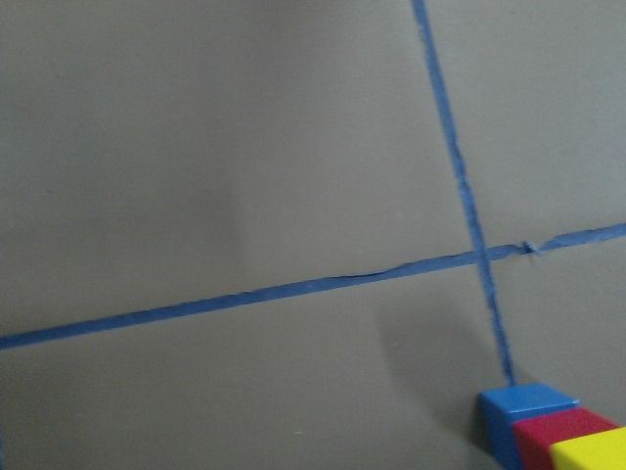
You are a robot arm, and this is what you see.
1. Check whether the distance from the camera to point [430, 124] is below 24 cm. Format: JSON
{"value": false}
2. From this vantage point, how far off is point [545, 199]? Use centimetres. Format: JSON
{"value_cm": 36.3}
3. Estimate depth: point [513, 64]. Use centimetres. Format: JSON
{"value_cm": 37.1}
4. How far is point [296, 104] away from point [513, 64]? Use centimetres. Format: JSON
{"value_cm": 17.9}
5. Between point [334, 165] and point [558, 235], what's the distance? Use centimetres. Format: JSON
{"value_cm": 18.7}
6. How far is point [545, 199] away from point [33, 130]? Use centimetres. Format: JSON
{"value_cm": 42.1}
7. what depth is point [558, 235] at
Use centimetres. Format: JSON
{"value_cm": 36.0}
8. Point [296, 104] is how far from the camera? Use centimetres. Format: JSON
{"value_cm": 37.2}
